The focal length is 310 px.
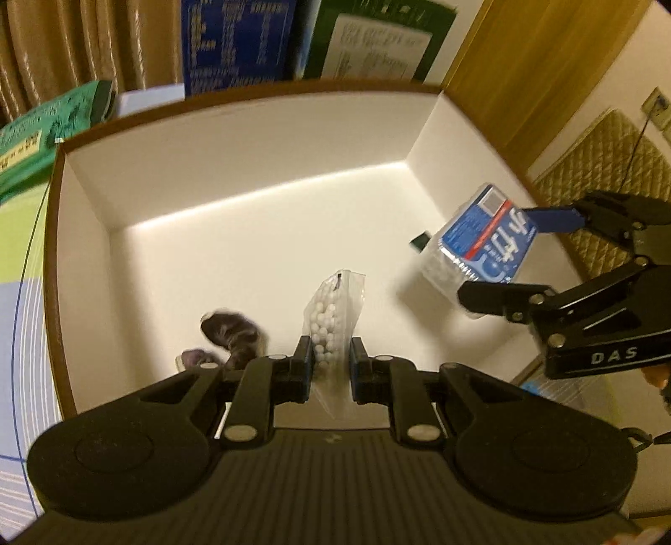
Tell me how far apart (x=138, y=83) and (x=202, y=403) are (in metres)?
1.353

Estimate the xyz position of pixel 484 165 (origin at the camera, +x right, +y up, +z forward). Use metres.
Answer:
(0.143, 0.096, 0.259)

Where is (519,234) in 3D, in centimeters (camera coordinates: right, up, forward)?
(12.2, 2.1, 17.7)

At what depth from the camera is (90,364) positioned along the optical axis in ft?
0.405

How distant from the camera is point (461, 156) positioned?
281 millimetres

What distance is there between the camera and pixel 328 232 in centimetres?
28.9

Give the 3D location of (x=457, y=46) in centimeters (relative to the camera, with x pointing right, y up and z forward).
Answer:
(22.1, 39.0, 41.7)

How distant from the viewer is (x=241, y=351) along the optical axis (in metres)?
0.190

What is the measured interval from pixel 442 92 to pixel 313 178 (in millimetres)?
163

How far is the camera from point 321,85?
215mm

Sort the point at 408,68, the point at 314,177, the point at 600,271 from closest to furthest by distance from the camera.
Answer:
the point at 408,68 → the point at 314,177 → the point at 600,271

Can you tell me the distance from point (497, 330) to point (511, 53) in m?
0.517

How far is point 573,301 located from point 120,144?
280 millimetres

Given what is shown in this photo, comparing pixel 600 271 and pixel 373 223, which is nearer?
pixel 373 223

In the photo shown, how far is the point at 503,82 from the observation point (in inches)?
19.13

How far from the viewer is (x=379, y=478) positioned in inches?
1.87

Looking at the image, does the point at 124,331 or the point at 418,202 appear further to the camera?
the point at 418,202

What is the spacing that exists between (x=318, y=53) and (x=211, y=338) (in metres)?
0.242

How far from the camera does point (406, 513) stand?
0.038 meters

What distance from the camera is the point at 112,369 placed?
15.1 centimetres

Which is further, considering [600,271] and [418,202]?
[600,271]

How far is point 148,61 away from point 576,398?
4.896 ft

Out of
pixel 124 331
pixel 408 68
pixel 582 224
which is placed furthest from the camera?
pixel 408 68
